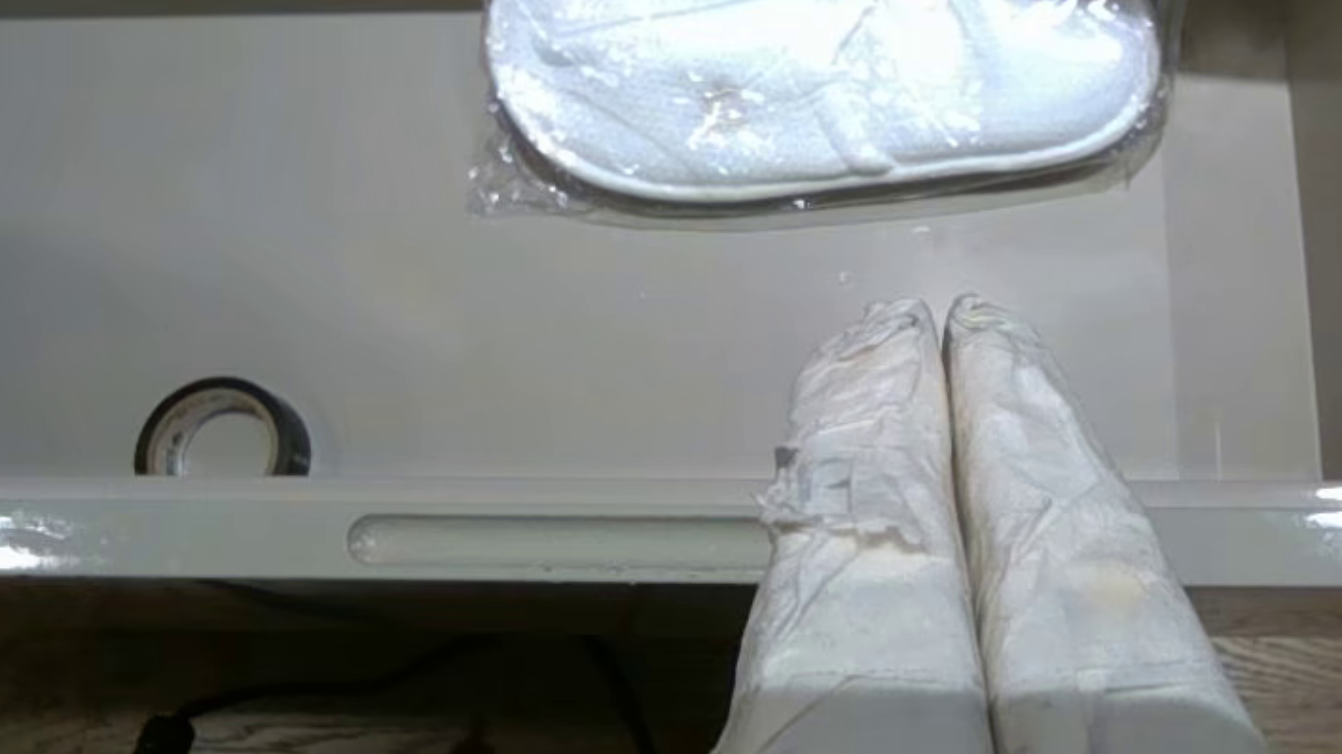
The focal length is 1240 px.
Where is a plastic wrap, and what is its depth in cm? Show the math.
Pixel: (781, 53)
Edge pixels: (485, 48), (1177, 36)
Apparent size = √((1177 − 485)² + (48 − 36)²) = 692 px
Physical size ≈ 28.4 cm
Depth = focal length × physical size / apparent size = 1240 × 28.4 / 692 = 50.9 cm
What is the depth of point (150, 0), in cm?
54.4
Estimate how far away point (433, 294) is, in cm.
51.1
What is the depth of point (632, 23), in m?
0.500
